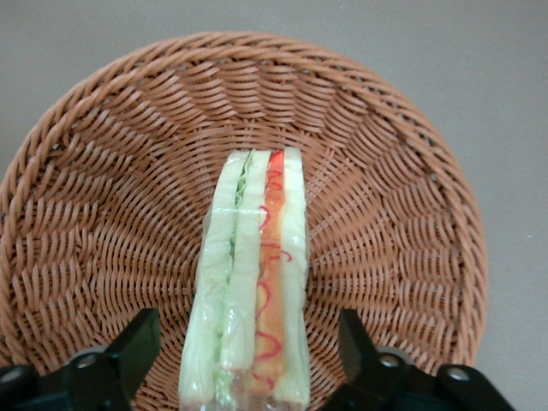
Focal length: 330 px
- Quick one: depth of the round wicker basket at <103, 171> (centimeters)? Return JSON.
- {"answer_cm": 22.0}
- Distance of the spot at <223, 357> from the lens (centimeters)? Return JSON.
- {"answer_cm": 11.8}
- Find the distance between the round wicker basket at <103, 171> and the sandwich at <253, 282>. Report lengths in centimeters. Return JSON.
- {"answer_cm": 14.4}
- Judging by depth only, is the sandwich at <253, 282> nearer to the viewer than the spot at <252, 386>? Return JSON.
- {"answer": false}
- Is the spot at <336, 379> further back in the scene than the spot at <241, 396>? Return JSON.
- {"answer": true}
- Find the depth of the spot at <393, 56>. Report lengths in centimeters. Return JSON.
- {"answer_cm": 23.2}
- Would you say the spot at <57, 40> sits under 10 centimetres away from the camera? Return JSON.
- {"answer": false}
